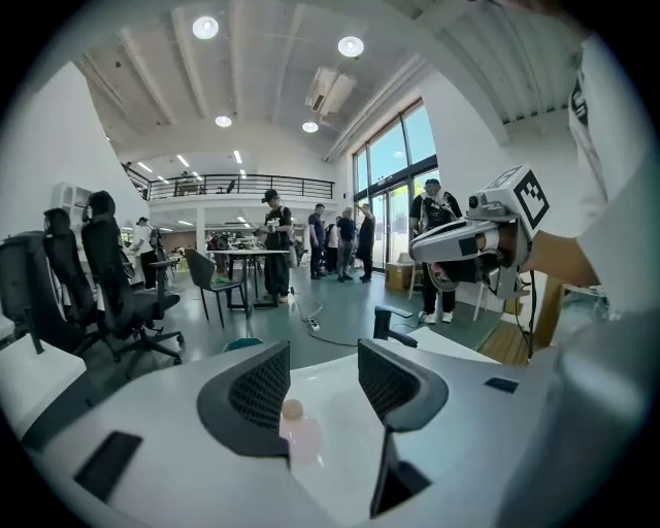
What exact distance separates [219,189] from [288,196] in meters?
2.644

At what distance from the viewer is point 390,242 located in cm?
410.6

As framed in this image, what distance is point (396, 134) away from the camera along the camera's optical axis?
10.807 feet

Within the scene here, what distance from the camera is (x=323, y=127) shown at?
4.690 metres

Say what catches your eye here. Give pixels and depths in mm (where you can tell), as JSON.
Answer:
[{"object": "bottle", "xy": [299, 434]}, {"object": "dark faucet", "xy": [383, 325], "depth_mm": 356}]

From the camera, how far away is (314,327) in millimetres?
1435

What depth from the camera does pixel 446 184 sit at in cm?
213.8

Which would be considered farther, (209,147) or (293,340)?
(209,147)

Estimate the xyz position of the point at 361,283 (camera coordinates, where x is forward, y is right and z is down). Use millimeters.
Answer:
(3328, 747, 389)

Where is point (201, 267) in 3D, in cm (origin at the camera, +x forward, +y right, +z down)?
(118.2, -113.4, 2.0)

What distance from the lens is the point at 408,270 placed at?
2675 millimetres

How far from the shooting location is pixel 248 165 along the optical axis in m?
5.131

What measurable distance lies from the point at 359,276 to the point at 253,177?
5.320m

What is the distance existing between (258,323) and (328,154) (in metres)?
6.552

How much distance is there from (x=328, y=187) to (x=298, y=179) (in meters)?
1.282

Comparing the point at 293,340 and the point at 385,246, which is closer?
the point at 293,340

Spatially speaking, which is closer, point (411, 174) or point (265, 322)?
point (265, 322)

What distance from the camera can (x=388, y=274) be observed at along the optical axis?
303.0 centimetres
